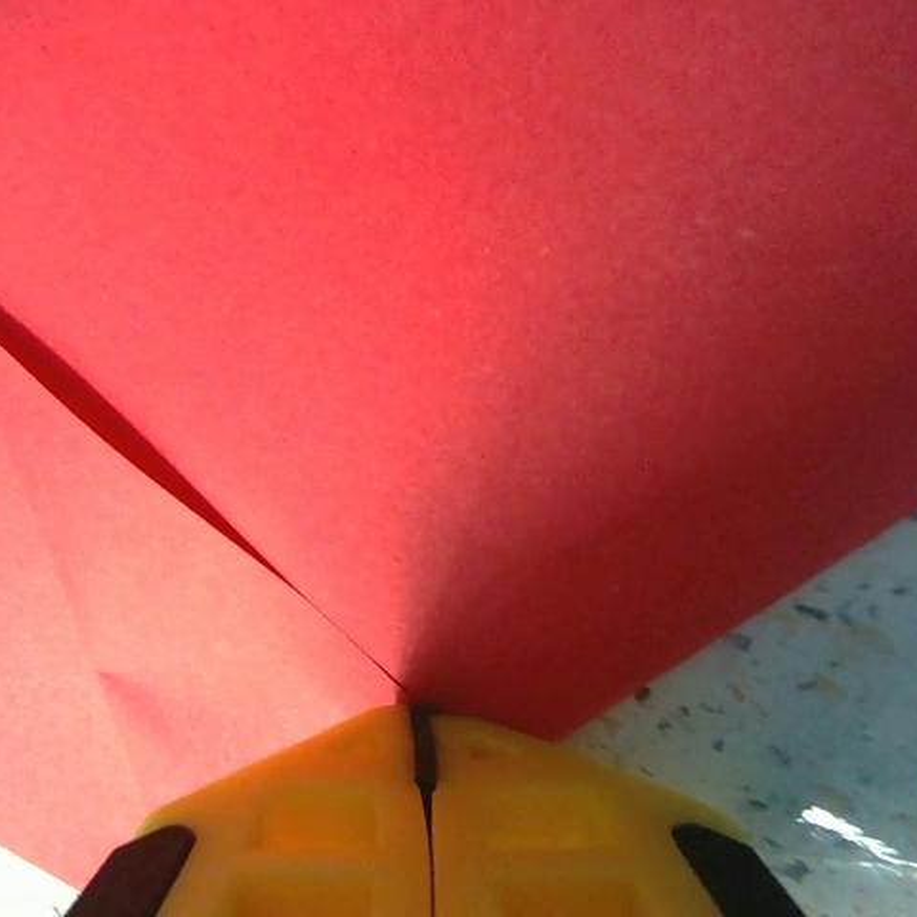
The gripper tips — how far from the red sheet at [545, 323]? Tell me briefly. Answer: The separation between the fingertips and the red sheet at [545, 323] measures 57 millimetres.
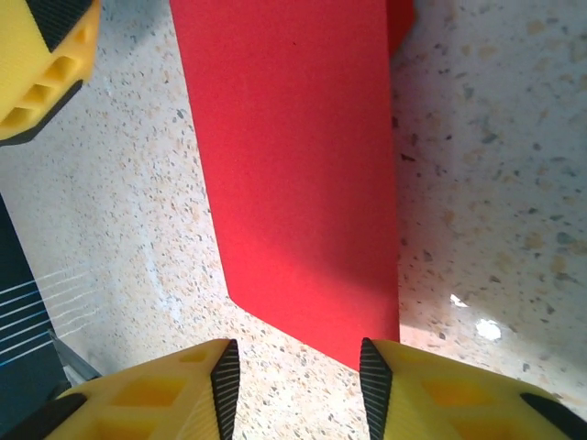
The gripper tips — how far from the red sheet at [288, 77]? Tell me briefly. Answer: The separation between the fingertips and the red sheet at [288, 77] measures 78 millimetres.
